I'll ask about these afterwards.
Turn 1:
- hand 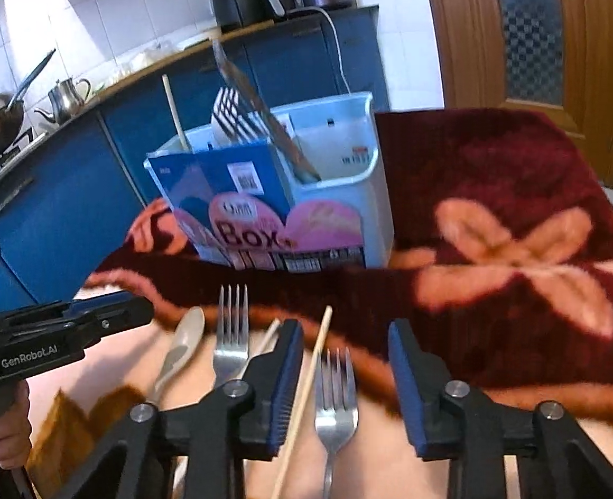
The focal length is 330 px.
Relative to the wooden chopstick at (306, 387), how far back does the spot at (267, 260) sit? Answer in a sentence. The spot at (267, 260) is farther by 80 mm.
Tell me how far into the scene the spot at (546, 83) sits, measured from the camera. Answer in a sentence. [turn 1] The spot at (546, 83) sits about 910 mm away.
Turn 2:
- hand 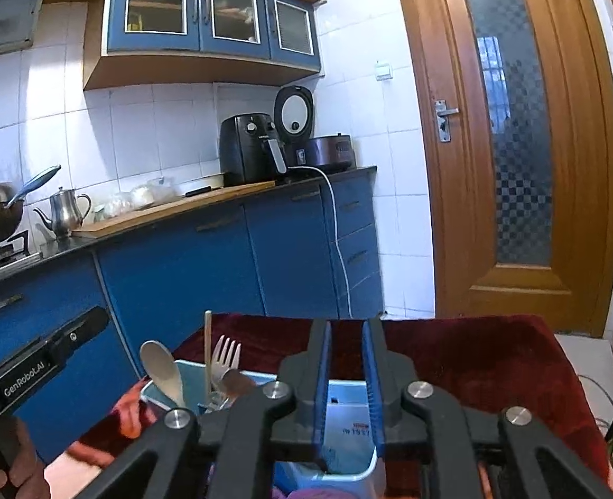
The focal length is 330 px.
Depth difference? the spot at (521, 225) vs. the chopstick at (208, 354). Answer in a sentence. I'd say 873 mm.
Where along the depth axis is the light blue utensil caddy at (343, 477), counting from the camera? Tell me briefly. Roughly 172 mm.
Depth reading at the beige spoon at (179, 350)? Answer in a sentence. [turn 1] The camera is 223 mm from the beige spoon at (179, 350).
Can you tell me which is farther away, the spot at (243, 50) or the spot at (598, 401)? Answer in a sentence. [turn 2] The spot at (243, 50) is the farther one.
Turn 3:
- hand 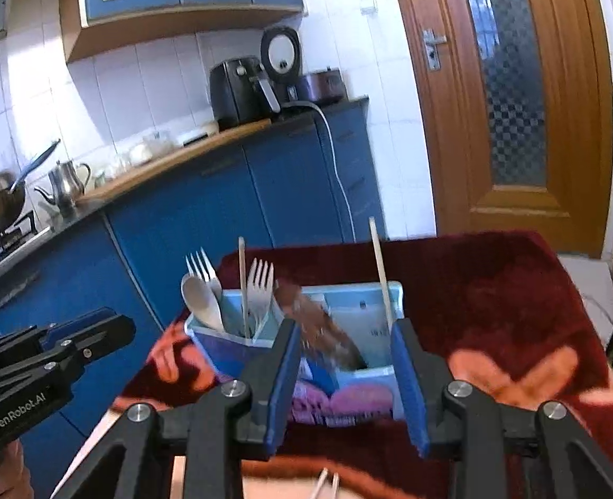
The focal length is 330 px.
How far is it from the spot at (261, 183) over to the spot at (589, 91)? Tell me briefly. 1306 mm or so.
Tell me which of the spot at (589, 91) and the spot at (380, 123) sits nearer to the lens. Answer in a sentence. The spot at (589, 91) is closest.
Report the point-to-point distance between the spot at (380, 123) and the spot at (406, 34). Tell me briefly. Around 462 mm.
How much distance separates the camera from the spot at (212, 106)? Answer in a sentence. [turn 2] Its depth is about 1378 mm.
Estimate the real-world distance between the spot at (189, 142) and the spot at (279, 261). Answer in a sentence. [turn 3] I get 716 mm.
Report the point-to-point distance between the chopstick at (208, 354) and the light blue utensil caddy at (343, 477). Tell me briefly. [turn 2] Around 146 mm.
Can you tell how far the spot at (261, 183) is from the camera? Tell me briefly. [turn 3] Roughly 1022 mm.
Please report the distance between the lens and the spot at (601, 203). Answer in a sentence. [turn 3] Its depth is about 939 mm.
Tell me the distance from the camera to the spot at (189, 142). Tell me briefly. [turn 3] Looks like 1046 mm.
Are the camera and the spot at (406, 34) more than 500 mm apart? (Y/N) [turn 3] Y
